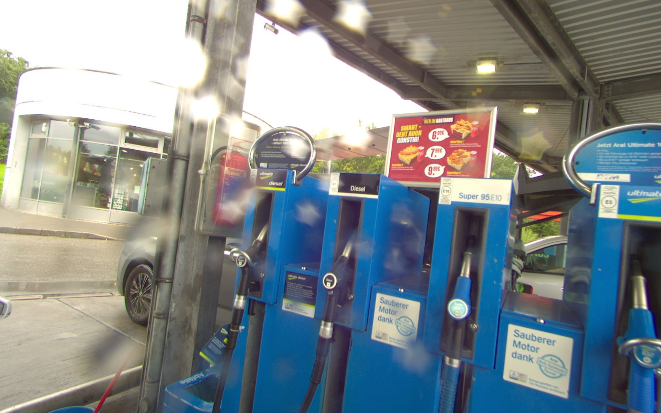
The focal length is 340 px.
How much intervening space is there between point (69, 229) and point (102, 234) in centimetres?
80

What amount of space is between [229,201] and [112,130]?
15.0 meters

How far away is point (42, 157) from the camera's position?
1432 centimetres

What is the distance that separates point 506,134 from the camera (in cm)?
128

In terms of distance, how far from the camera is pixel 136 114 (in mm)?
12834

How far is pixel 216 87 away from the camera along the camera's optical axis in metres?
2.03

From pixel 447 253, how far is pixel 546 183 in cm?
73

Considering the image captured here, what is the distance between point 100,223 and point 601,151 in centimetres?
1538

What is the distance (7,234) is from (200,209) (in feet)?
32.2

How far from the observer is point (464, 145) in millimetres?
1300

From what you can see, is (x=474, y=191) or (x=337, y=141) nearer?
(x=474, y=191)

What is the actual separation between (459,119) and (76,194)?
16.1 metres

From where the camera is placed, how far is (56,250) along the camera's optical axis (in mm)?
7487

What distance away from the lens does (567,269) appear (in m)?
1.22

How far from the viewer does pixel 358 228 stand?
193 cm

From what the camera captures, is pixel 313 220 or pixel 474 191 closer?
pixel 474 191

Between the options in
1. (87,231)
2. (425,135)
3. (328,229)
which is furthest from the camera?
(87,231)

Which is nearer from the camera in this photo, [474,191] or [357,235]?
[474,191]

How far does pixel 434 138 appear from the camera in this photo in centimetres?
128

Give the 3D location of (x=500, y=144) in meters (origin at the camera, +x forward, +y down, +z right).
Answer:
(1.29, -0.26, 0.64)

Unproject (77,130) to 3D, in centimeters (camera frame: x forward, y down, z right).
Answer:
(1282, -308, -960)

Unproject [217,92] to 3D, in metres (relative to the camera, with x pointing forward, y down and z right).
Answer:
(2.03, -0.71, -0.69)

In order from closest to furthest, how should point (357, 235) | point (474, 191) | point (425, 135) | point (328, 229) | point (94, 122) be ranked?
point (474, 191) < point (425, 135) < point (328, 229) < point (357, 235) < point (94, 122)
